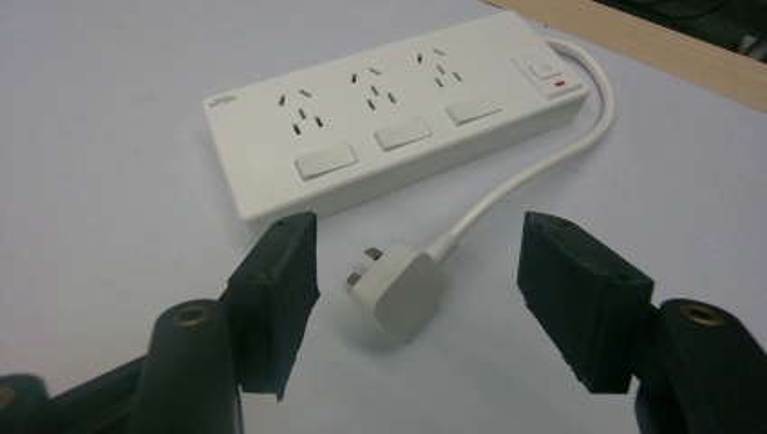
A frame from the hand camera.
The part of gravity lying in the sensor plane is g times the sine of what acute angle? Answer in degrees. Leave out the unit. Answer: 29
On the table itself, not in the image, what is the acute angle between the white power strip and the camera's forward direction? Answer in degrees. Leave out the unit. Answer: 60
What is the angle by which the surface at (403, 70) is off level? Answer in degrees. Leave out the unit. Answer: 1
